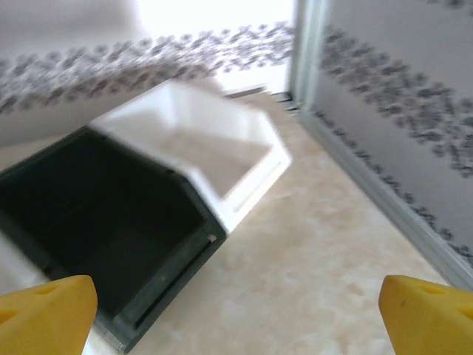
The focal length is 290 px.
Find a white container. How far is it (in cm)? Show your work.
Position in the image: (224, 143)
Opposite edges: (143, 94), (268, 188)
Span in pixels = √((268 − 143)² + (188 − 94)²) = 156 px
True span ≈ 18.3 cm
Depth = focal length × true span ÷ span in pixels = 290 × 18.3 ÷ 156 = 34.0 cm
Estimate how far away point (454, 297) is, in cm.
7.4
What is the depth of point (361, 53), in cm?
38.5
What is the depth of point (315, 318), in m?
0.237
